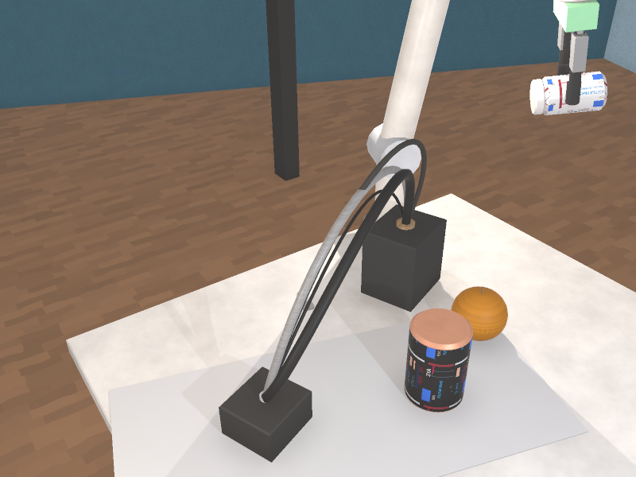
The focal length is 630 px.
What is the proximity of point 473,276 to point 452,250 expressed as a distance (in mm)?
78

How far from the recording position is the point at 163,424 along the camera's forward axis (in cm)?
76.0

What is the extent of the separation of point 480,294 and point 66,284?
1.597 meters

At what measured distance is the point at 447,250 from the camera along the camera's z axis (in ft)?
3.536

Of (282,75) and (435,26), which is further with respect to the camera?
(282,75)

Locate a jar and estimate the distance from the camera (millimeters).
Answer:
(555, 94), 1018 millimeters

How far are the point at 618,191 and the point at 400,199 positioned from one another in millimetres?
1867

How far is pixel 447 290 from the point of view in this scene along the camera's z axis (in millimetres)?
982

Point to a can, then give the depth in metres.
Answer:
(437, 359), 0.721 metres

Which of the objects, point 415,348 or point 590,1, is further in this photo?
point 590,1

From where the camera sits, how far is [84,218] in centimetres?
242.2

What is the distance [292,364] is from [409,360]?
0.154 meters

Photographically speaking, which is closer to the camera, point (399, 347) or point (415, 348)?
point (415, 348)

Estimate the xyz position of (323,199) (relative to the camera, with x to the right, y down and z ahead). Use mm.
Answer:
(21, -155, 2526)

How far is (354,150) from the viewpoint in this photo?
292.7 cm

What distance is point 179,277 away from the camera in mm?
2082

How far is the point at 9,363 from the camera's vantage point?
5.724 ft

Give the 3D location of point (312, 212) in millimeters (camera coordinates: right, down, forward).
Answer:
(-23, -101, 2440)

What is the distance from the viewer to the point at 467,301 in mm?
851
